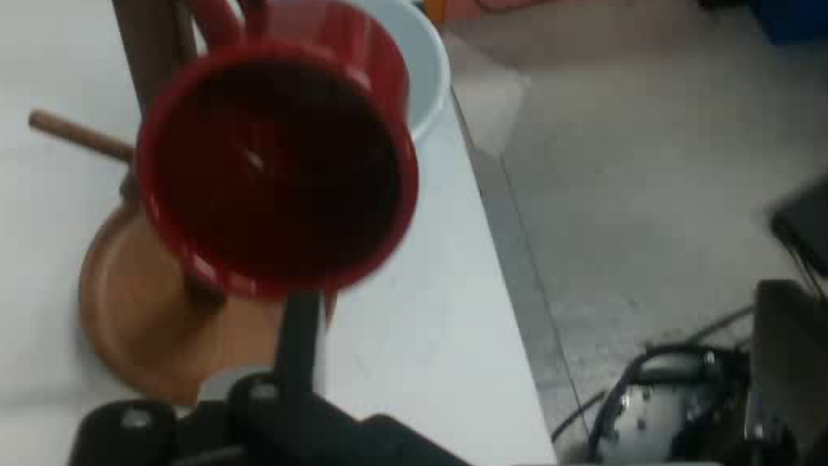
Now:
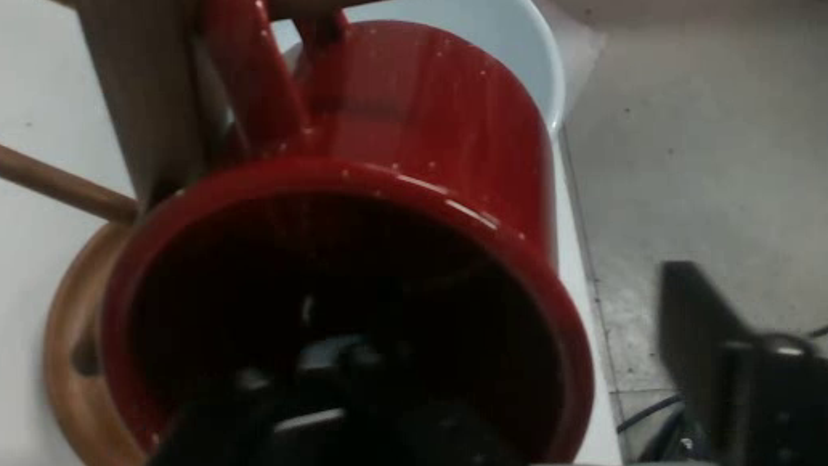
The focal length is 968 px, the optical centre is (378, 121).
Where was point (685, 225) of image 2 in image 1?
[615, 231]
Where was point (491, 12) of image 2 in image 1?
[392, 25]
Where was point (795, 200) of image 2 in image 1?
[708, 199]
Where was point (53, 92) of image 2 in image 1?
hidden
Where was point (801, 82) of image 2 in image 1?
[702, 99]
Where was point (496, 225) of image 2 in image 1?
[351, 73]
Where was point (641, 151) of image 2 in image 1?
[569, 171]
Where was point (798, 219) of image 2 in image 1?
[712, 215]
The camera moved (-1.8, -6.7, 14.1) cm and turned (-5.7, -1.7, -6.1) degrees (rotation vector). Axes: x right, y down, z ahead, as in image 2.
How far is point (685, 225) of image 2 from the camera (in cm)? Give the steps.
Match in image 1: (615, 231)
Lens distortion: small
Without the rotation = (615, 231) rotated by (5.7, 1.7, 6.1) degrees = (636, 161)
Disparity in y = 161 - 225 = -64 px
Pixels from centre = 161 - 121 = 40 px
Depth = (focal length × move down - pixels from centre × move ahead) / disparity = (968 × (-6.7) - 40 × 14.1) / (-64) = (-6485.6 - 564) / (-64) = -7049.6 / (-64) = 110.2 cm
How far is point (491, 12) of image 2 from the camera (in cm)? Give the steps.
Match in image 1: (392, 25)
Lens distortion: small
Without the rotation = (392, 25) rotated by (5.7, 1.7, 6.1) degrees = (437, -70)
Disparity in y = -70 - 12 = -82 px
Pixels from centre = -70 - 121 = -191 px
Depth = (focal length × move down - pixels from centre × move ahead) / disparity = (968 × (-6.7) - (-191) × 14.1) / (-82) = (-6485.6 - (-2693.1)) / (-82) = -3792.5 / (-82) = 46.2 cm
